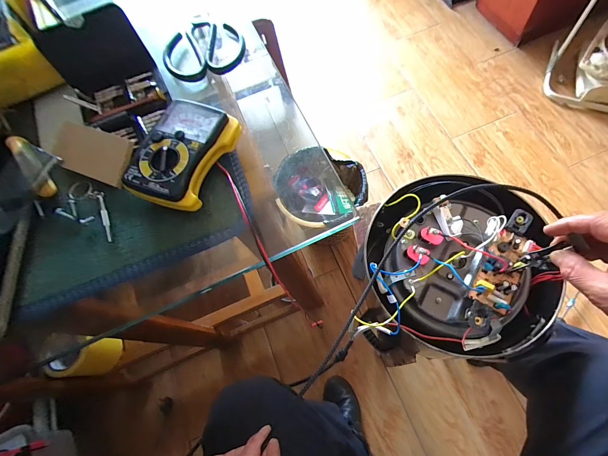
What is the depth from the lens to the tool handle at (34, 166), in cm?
31.9
